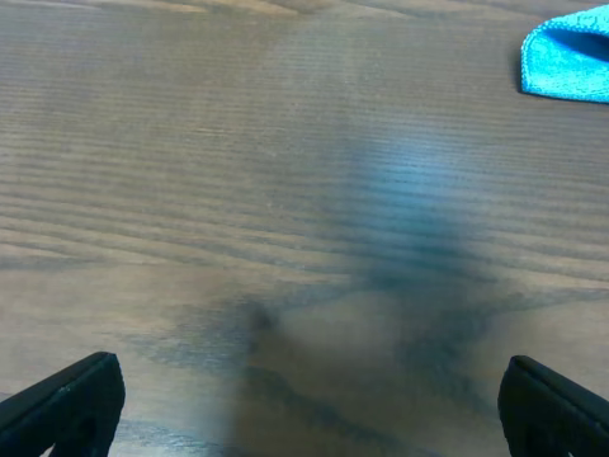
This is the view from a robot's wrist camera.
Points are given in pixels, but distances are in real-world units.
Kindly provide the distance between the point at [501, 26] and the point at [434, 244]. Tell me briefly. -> Best guess: 164mm.
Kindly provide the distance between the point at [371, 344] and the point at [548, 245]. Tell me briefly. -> Best guess: 99mm.
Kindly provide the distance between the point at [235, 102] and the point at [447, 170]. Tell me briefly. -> Best guess: 126mm.
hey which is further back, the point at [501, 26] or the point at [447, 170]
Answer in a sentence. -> It's the point at [501, 26].
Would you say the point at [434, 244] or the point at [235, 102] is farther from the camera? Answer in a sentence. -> The point at [235, 102] sits farther back.
